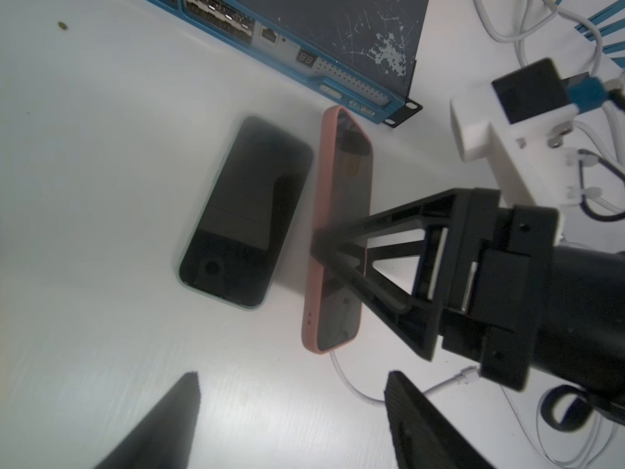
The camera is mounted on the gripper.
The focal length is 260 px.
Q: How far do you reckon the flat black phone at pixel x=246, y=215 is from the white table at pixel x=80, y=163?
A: 126 millimetres
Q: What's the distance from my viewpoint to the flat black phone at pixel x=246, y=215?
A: 213 millimetres
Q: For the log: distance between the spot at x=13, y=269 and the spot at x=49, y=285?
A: 23 millimetres
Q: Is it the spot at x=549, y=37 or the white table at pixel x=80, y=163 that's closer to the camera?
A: The white table at pixel x=80, y=163
